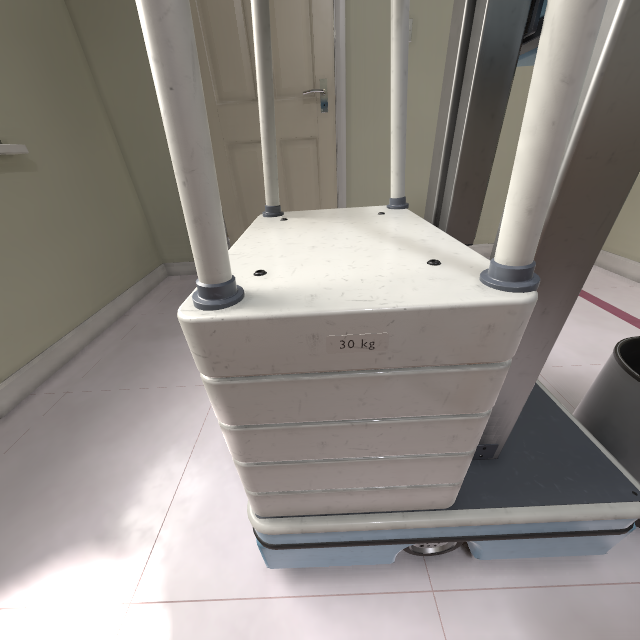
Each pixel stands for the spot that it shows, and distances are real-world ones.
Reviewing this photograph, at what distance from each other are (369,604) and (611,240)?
2.339 metres

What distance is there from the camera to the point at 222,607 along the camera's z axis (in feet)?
1.741

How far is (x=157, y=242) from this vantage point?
76.84 inches

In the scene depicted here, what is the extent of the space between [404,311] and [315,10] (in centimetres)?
190.0

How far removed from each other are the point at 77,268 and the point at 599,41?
178.2 cm

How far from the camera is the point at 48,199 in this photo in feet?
3.926

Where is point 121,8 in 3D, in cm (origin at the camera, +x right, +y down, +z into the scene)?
(-98.0, -153.9, 134.6)

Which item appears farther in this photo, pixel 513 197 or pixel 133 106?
pixel 133 106

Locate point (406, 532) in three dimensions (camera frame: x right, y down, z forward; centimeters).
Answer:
(14.7, 36.1, 46.4)

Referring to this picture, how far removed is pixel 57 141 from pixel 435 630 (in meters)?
2.119

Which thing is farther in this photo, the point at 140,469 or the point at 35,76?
the point at 35,76

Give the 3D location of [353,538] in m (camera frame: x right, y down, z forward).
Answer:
(0.058, 0.379, 0.473)

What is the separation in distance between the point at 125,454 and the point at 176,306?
98.7cm

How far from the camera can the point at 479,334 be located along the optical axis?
0.268 meters

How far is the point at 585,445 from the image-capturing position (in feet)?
1.767

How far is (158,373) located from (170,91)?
45.73 inches

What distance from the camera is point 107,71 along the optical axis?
4.815 ft

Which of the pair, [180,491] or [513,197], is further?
[180,491]

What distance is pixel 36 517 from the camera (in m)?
0.687

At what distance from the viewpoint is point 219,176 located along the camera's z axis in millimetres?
1741

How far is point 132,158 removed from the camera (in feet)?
5.510

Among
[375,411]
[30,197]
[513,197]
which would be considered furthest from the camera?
[30,197]

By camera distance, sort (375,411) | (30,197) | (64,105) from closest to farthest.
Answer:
(375,411) → (30,197) → (64,105)
